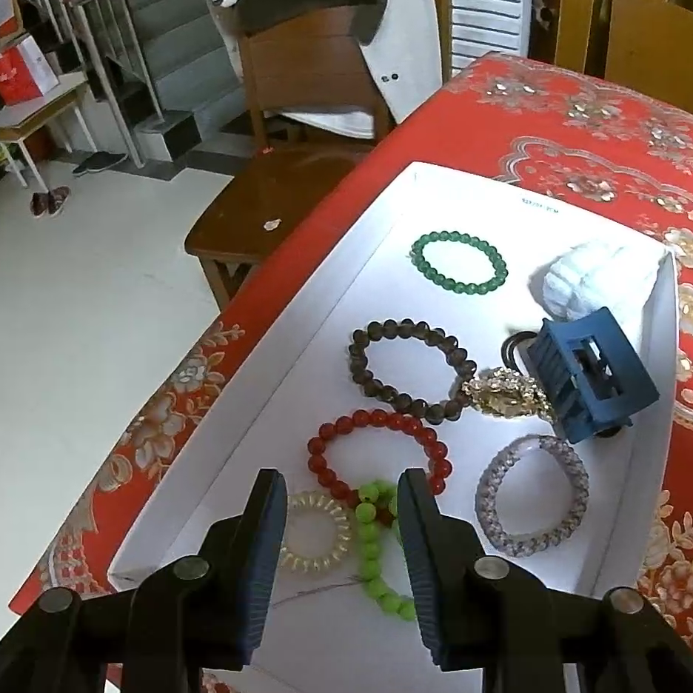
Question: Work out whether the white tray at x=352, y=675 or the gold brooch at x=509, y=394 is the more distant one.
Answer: The more distant is the gold brooch.

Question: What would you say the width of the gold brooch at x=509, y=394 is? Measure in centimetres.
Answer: I'd estimate 2.5 cm.

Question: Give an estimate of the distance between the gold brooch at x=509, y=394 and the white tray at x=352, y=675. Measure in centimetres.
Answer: About 15.9 cm.

